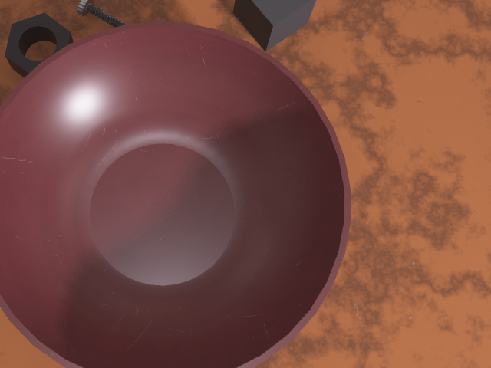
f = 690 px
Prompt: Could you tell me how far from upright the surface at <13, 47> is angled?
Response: ~90°

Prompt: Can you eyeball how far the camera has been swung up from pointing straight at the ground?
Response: ~16°

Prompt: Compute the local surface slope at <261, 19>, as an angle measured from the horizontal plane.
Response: ~90°

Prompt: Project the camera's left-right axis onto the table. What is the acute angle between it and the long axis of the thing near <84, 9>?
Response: ~31°

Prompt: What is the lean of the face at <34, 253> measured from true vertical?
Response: ~47°

